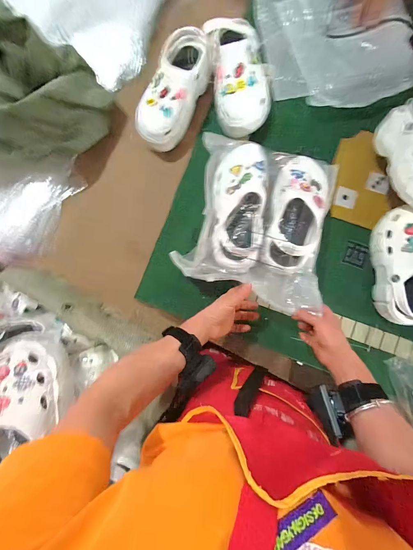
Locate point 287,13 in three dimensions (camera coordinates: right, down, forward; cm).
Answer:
(19.5, -63.2, 64.8)

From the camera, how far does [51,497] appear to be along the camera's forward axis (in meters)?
0.183

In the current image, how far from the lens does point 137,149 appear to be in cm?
68.7

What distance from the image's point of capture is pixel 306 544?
6.19 inches

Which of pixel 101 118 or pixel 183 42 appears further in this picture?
pixel 101 118

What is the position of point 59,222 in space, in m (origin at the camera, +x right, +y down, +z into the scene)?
(-0.359, -0.129, 0.655)

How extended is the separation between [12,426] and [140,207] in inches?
21.56

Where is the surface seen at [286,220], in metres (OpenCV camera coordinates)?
(0.148, -0.100, 0.495)

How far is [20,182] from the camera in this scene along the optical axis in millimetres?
611

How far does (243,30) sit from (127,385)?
0.718 metres

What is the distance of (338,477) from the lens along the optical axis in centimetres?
17.4

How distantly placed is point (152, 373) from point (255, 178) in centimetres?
38.3

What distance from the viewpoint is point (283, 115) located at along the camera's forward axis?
2.048 ft

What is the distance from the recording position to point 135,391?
322mm

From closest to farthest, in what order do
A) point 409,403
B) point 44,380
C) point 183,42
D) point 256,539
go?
point 256,539 < point 44,380 < point 409,403 < point 183,42

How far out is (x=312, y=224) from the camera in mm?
493

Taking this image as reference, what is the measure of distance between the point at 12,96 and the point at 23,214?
0.781 feet

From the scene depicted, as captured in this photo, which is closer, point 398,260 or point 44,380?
point 44,380

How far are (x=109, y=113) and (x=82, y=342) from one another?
53.0cm

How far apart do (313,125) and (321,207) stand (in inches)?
9.15

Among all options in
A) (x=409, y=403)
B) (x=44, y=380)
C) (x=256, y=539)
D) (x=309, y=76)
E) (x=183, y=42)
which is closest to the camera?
(x=256, y=539)

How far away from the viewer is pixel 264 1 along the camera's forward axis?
0.688m

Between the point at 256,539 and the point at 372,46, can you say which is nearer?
the point at 256,539
